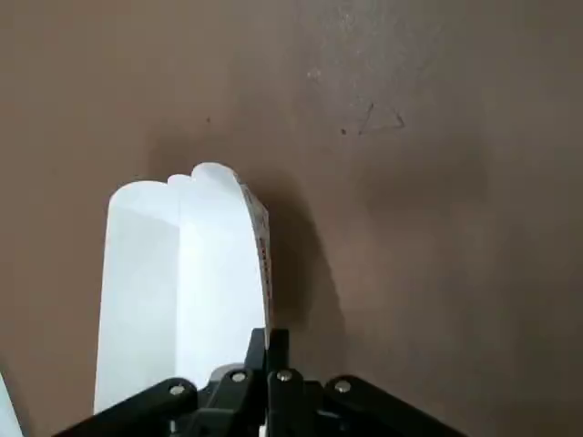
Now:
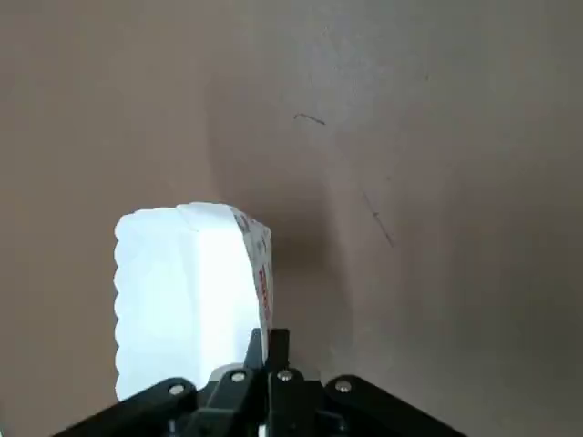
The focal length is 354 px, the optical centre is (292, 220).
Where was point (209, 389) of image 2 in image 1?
on the gripper
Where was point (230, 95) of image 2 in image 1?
out of view
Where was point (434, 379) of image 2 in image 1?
[470, 45]
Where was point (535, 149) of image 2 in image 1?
out of view
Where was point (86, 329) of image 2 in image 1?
[47, 158]
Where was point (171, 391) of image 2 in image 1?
on the gripper
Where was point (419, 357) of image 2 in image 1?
[441, 18]
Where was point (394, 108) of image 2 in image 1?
out of view
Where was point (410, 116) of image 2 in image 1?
out of view
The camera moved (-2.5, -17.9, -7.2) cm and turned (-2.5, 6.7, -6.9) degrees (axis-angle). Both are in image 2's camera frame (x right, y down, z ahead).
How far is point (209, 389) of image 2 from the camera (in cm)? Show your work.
Same point in image 1: it moves with the camera, so can't triangulate
Depth by eye ≈ 10.6 cm
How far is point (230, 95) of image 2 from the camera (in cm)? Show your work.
Same point in image 1: out of view, so can't triangulate
Depth by eye ≈ 23.3 cm
